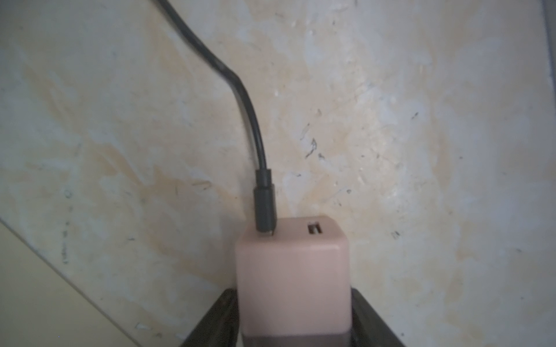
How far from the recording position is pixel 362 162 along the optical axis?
8.1 centimetres

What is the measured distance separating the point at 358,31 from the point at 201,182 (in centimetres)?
8.2

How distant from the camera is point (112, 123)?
7.8 cm

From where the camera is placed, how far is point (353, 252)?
0.288ft

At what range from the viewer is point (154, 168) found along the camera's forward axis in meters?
0.081

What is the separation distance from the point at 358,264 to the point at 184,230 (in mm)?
79

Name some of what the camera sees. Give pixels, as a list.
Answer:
- pink adapter (293, 270)

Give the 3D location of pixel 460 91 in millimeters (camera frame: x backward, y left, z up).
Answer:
(-75, -68, 33)

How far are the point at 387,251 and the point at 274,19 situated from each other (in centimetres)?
10.0

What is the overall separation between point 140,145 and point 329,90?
79 mm

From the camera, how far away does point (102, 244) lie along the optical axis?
0.087 meters

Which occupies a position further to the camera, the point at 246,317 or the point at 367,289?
the point at 367,289

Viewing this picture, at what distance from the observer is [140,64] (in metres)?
0.074

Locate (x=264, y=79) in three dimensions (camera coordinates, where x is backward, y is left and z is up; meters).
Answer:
(-0.075, 0.007, 0.037)

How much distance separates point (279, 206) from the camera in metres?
0.084

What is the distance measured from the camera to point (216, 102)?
7.7 centimetres
